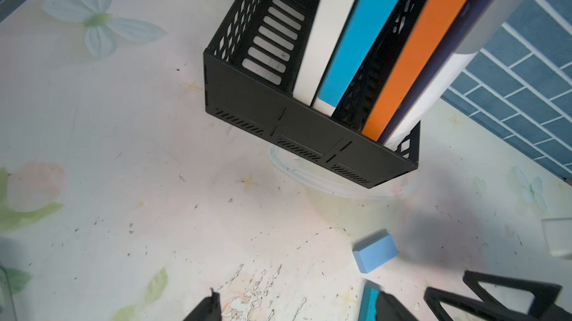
How far in front of the tool tip does the light blue block at (379, 252) sit along the gripper's pointing direction, ignoring sideways offset? Tell me briefly.
About 5.9 inches, forward only.
Operator question: is the light blue block at (379, 252) on the right of the gripper? (yes/no)
Yes.
